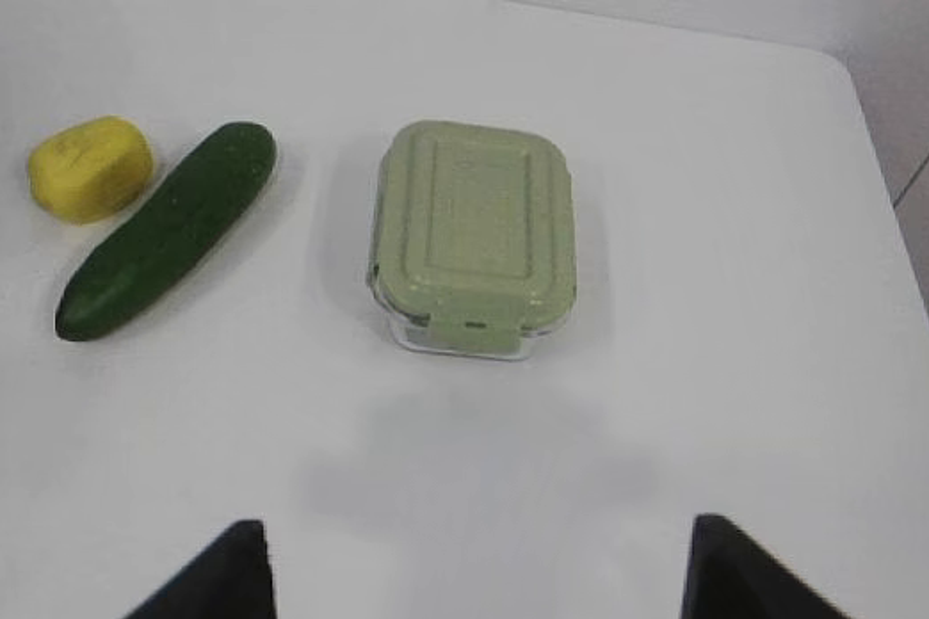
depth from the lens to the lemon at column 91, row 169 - 47cm
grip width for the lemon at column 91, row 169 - 7cm
